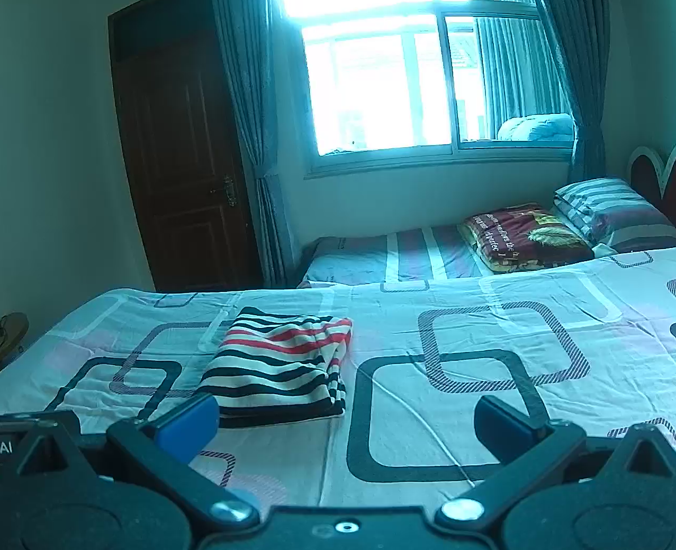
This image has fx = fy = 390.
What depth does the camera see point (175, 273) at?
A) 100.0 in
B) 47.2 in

A

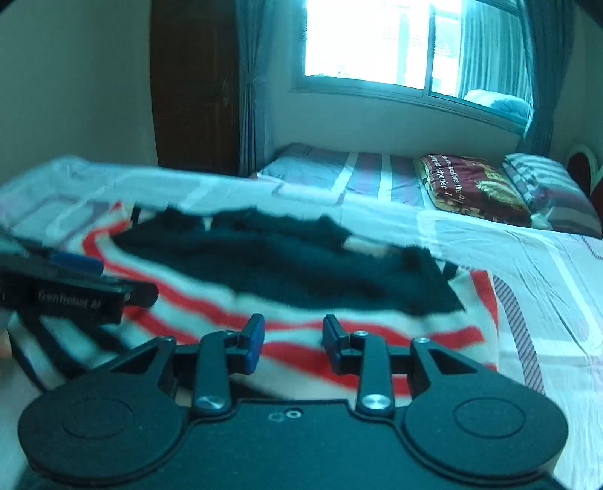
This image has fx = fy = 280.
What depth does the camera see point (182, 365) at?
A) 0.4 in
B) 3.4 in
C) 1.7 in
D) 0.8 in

B

